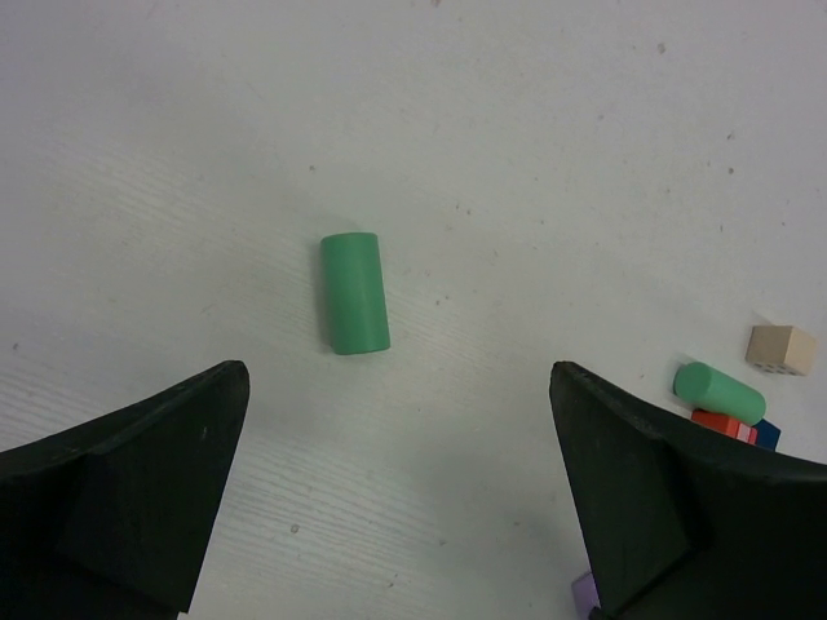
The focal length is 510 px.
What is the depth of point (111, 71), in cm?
23.5
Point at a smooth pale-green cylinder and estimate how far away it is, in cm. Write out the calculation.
Position in the image: (352, 265)
Edges: (348, 232), (361, 353)
Size in pixels = √((361 - 348)² + (353 - 232)²) = 122 px
Actual size ≈ 6.0 cm
Distance = focal length · actual size / size in pixels = 510 · 6.0 / 122 = 25.1 cm
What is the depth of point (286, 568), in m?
0.260
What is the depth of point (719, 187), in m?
0.388
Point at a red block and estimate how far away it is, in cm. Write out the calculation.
Position in the image: (721, 420)
Edges: (694, 412), (756, 437)
Size in pixels = √((756 - 694)² + (437 - 412)²) = 67 px
Actual size ≈ 4.8 cm
Distance = focal length · actual size / size in pixels = 510 · 4.8 / 67 = 36.5 cm
